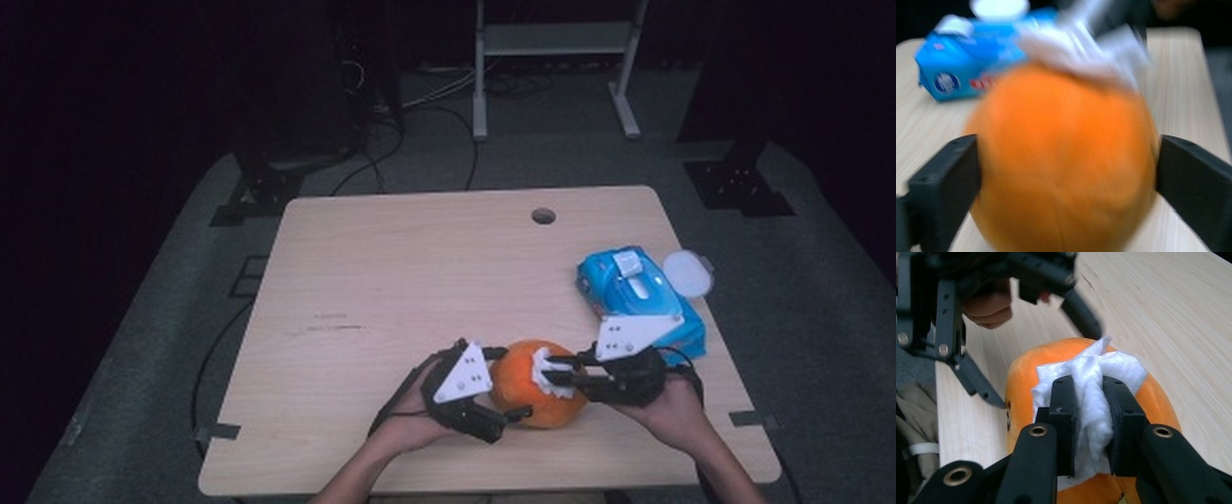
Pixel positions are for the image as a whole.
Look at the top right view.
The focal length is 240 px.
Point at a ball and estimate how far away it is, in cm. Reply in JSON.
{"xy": [1061, 165], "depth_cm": 7.8}
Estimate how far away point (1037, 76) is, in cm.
10.2
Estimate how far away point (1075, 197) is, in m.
0.077
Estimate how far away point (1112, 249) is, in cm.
9.9
